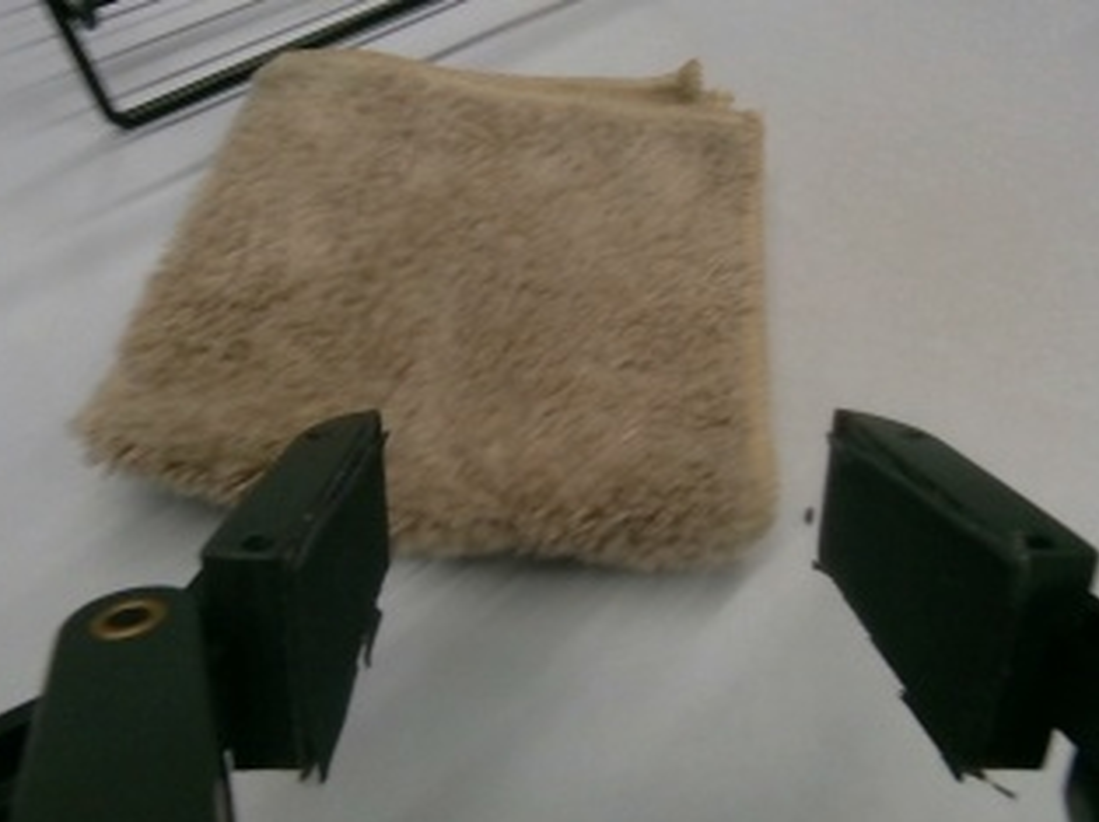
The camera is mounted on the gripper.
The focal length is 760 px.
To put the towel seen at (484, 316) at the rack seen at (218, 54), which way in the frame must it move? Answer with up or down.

Up.

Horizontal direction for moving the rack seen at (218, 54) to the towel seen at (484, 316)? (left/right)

Right.

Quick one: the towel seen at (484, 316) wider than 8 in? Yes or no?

No.

